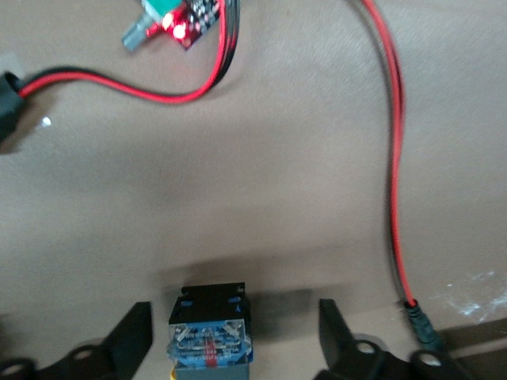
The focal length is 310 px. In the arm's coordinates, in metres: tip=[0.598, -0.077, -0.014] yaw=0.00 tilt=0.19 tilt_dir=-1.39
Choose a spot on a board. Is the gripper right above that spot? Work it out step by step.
Board: pixel (170, 24)
Going straight down, the gripper lands at: (236, 309)
Error right in the image ≈ -0.019 m
Error up in the image ≈ 0.135 m
Image right, in the arm's axes = (cos(yaw), sin(yaw)) = (cos(0.00), sin(0.00)) = (1.000, 0.000)
Image up, in the arm's axes = (-sin(yaw), cos(yaw)) = (0.000, 1.000)
Move = error right × image right + error up × image up = -0.019 × (1.000, 0.000) + 0.135 × (0.000, 1.000) = (-0.019, 0.135) m
New position = tip + move = (0.598, -0.077) + (-0.019, 0.135) = (0.579, 0.058) m
Distance to move = √((-0.019)² + 0.135²) = 0.136 m
Lined up (within 0.02 m)? 0.136 ≥ 0.02, so no
